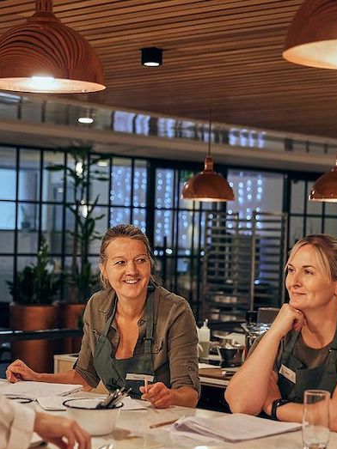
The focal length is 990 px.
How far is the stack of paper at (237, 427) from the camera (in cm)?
293.0
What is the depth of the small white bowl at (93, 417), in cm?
279.9
